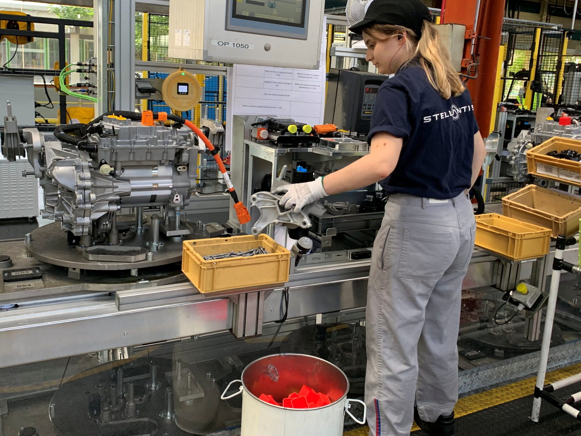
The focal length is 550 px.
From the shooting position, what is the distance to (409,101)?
176cm

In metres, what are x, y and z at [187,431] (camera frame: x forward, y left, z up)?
(2.33, 0.44, -0.91)

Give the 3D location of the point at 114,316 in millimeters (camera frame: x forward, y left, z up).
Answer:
(1718, 551, -308)

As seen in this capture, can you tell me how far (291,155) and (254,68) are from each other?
52cm

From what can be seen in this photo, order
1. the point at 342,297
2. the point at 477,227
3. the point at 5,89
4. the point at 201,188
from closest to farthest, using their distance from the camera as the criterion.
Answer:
1. the point at 342,297
2. the point at 477,227
3. the point at 201,188
4. the point at 5,89

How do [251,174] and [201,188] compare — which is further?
[201,188]

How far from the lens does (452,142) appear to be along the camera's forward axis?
6.10ft

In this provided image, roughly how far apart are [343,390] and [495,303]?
2.16 metres

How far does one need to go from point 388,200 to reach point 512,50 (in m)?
7.99

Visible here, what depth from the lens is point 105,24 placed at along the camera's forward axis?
247cm

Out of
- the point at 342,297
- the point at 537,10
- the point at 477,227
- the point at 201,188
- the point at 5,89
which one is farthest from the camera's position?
the point at 537,10

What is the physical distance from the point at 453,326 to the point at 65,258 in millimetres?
1452

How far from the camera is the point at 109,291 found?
1.77 metres

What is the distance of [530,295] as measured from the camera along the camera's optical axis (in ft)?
8.89

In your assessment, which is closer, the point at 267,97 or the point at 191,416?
the point at 191,416

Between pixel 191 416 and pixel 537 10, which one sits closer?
pixel 191 416

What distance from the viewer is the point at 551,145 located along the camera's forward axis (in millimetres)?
3157

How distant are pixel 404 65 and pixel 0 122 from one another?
4502 mm

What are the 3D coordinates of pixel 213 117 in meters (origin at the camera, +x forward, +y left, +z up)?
(4.69, 0.66, 0.85)

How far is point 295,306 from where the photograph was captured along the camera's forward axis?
2.14 metres

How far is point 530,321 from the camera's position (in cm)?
331

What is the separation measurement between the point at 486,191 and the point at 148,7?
8.14 metres

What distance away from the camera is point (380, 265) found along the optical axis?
197 centimetres
